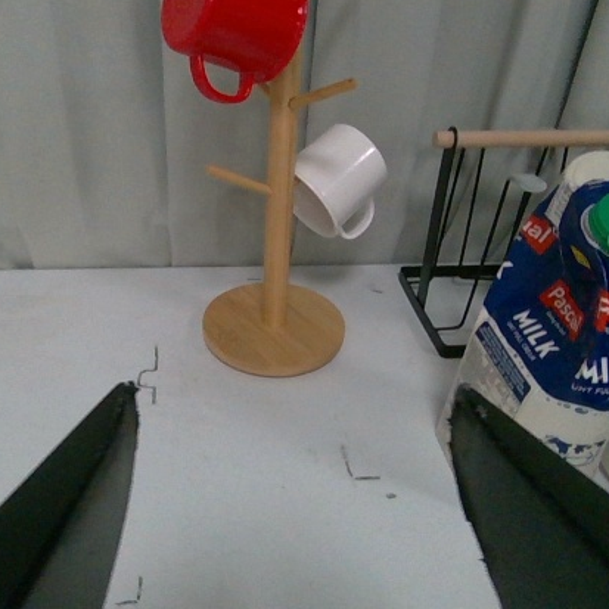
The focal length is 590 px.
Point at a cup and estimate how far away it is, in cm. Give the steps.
Position in the image: (233, 12)
Endpoints: (163, 5), (296, 48)
Span in pixels = √((296 − 163)² + (48 − 5)²) = 140 px
Actual span ≈ 8.7 cm
Depth = focal length × actual span ÷ span in pixels = 590 × 8.7 ÷ 140 = 36.7 cm
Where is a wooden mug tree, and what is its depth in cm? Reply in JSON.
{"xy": [273, 328], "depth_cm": 51.2}
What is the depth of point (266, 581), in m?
0.331
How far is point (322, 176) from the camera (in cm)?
44.8
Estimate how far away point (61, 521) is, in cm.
6.8
